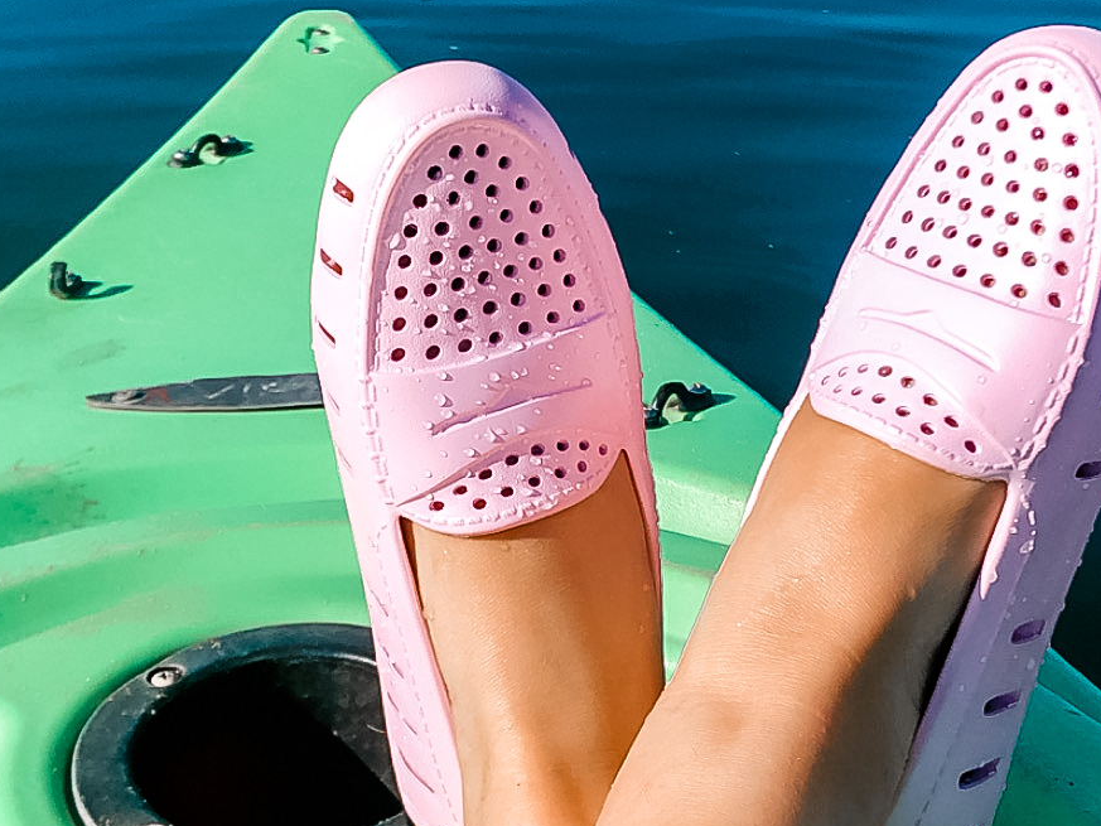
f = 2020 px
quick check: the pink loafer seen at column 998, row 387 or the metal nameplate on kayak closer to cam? pink loafer
